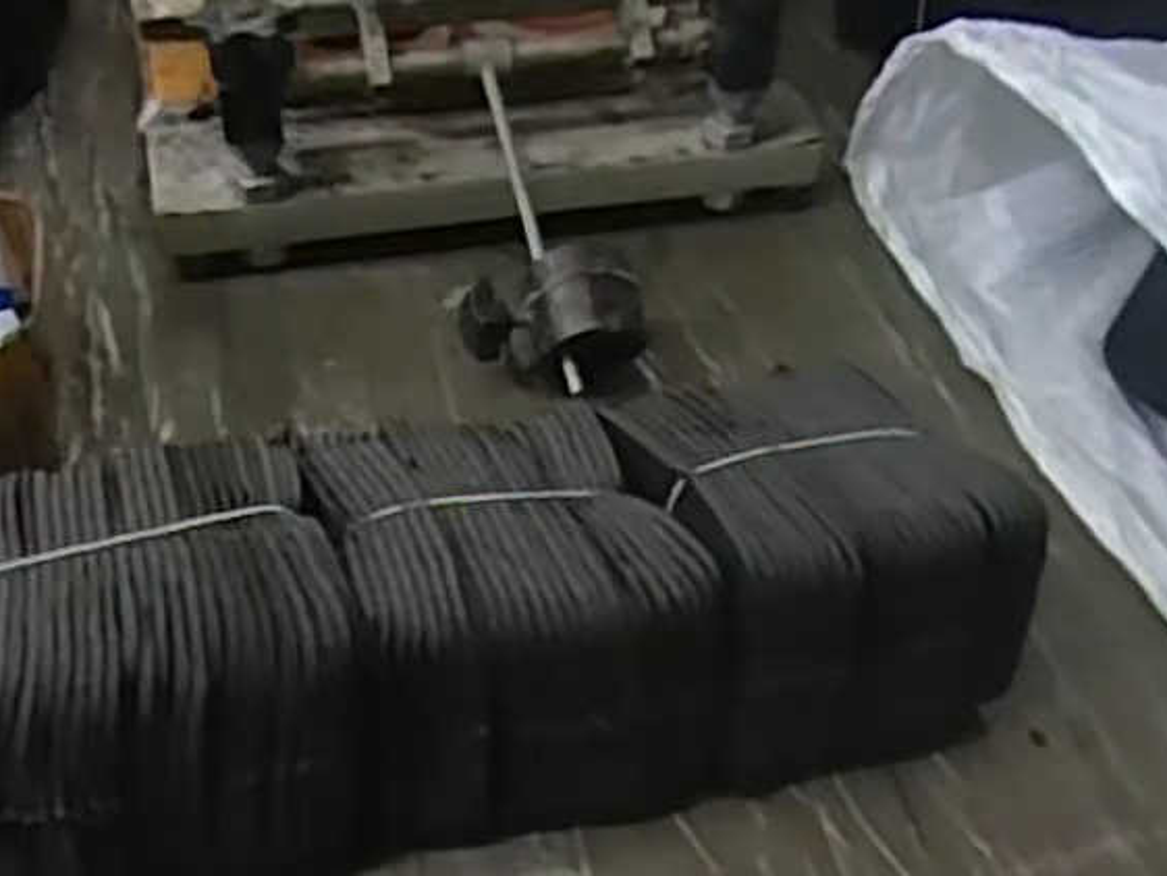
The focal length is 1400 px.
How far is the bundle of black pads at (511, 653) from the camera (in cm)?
50.8
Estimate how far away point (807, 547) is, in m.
0.482
